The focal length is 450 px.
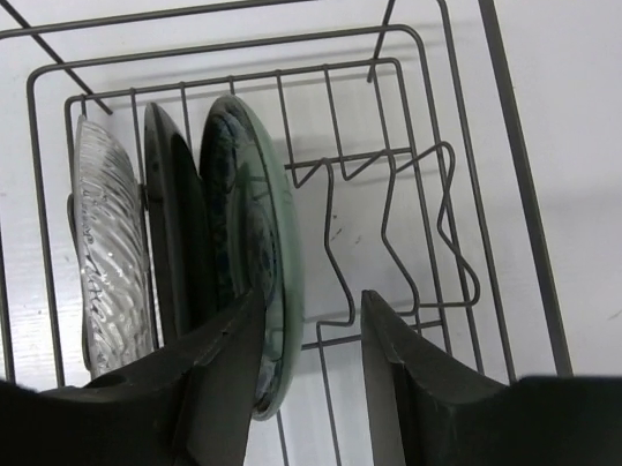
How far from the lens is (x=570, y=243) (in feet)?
0.986

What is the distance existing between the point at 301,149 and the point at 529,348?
200 millimetres

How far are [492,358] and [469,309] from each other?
0.036 meters

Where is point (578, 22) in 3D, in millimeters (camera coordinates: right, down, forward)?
(194, -153, 321)

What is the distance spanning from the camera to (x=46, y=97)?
0.303 metres

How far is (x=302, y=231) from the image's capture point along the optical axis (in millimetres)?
296

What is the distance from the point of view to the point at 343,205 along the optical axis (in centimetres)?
29.9

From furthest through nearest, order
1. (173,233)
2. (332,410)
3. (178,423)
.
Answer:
(332,410) → (173,233) → (178,423)

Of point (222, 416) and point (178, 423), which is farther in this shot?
point (222, 416)

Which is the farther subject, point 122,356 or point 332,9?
point 332,9

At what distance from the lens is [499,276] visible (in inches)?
11.65

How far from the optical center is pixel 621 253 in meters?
0.301

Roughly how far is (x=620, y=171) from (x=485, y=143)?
0.325ft

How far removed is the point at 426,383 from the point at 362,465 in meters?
0.238

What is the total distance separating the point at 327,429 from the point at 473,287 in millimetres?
131

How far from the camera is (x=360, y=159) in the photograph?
0.303 m

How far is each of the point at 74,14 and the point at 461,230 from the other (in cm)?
29.7

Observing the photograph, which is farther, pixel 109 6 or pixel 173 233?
pixel 109 6

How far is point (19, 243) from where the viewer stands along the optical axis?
29.1cm

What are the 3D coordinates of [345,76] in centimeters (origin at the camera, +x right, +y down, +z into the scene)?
(2.4, -10.7, 31.1)

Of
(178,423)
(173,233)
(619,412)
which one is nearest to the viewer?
(619,412)

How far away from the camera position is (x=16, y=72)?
304 mm

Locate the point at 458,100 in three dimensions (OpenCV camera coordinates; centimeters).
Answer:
(7.6, -6.8, 23.2)
